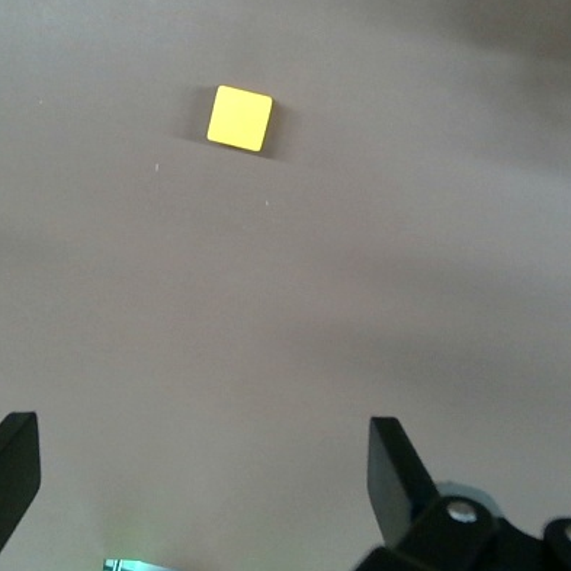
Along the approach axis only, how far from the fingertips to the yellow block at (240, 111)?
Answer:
13.6in forward.
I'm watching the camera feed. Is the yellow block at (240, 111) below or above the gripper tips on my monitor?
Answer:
Above.
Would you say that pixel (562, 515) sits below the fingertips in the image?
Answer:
Yes.
